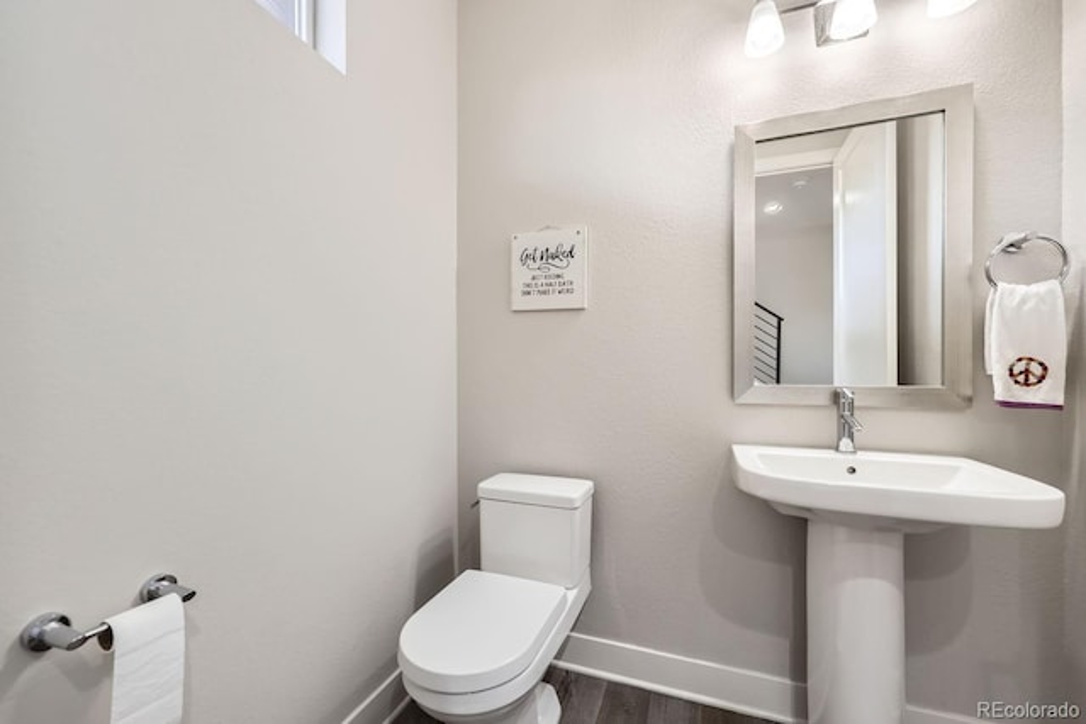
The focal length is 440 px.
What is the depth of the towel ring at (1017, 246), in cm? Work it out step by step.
Edge pixels: (984, 266), (1070, 258)
Actual size ≈ 23.4 cm
Apparent size = √((1070 − 984)² + (266 − 258)²) = 86 px
Depth = focal length × actual size / apparent size = 440 × 23.4 / 86 = 119.7 cm
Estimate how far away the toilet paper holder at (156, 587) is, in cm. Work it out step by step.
Edge pixels: (23, 649), (194, 589)
Actual size ≈ 27.3 cm
Apparent size = √((194 − 23)² + (649 − 589)²) = 181 px
Depth = focal length × actual size / apparent size = 440 × 27.3 / 181 = 66.4 cm
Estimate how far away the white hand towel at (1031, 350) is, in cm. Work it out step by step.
Edge pixels: (1026, 284), (1026, 406)
Actual size ≈ 31.4 cm
Apparent size = 406 − 284 = 122 px
Depth = focal length × actual size / apparent size = 440 × 31.4 / 122 = 113.2 cm
